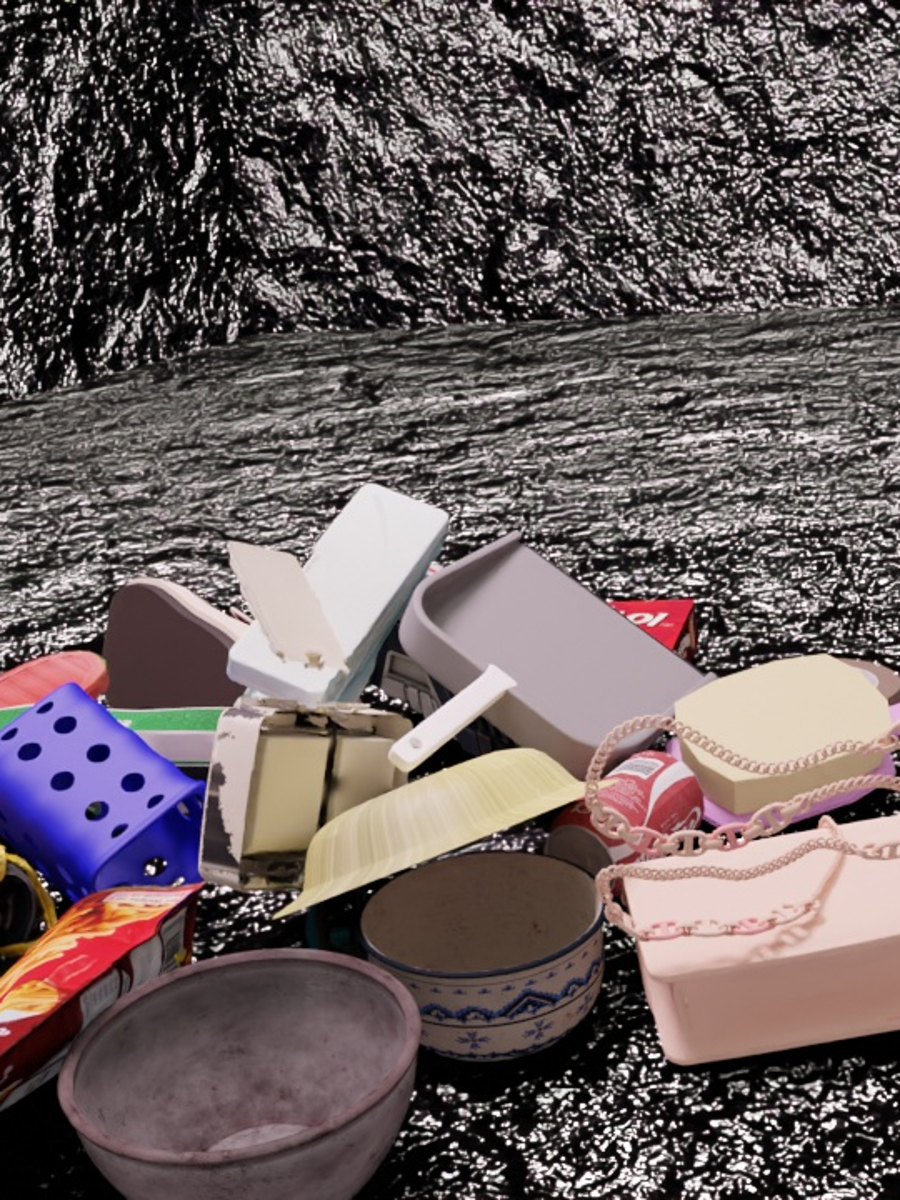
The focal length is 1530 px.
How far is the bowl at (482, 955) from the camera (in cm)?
70.8
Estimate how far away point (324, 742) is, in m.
0.799
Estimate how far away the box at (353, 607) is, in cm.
97.0
